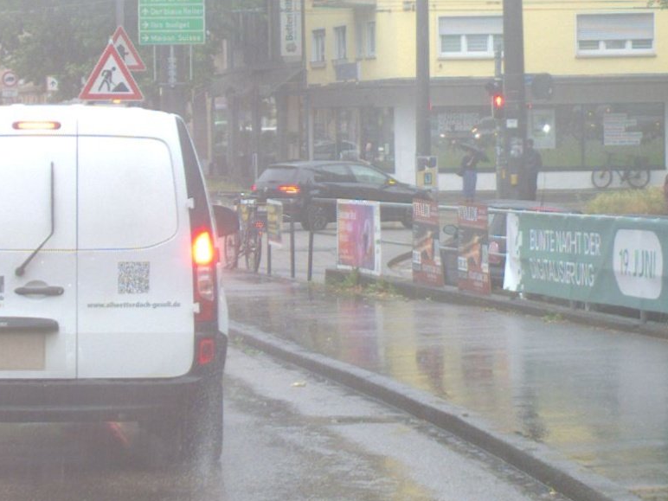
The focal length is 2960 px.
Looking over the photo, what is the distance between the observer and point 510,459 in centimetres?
1451

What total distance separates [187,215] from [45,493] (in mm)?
1448

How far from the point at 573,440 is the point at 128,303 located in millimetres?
2531

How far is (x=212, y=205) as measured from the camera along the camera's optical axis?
13.9 meters

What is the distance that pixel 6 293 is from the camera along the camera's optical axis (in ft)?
45.4

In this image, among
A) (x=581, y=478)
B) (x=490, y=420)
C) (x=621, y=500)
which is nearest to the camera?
(x=621, y=500)

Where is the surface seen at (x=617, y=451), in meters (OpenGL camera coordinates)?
(1.37, -0.96, -14.35)

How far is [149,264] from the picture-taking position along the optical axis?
1389cm

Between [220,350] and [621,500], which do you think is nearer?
[621,500]

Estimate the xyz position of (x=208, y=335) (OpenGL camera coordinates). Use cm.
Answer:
(-59, -39, -1390)

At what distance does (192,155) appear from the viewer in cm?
1398

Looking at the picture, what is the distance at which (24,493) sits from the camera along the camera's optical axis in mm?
13747

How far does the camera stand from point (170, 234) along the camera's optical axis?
13.9m

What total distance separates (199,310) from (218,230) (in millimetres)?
383

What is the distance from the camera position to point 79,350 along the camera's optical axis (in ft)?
45.4

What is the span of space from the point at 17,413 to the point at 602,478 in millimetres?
2713

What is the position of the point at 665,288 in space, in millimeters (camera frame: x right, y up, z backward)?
(2553, -291, -22862)

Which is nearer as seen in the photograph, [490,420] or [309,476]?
[309,476]

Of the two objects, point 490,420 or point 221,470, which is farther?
point 490,420

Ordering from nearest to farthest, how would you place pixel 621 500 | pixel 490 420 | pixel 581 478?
pixel 621 500 → pixel 581 478 → pixel 490 420

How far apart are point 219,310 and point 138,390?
53 centimetres

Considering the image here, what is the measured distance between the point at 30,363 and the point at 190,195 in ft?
3.55

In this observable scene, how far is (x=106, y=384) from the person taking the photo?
45.3ft
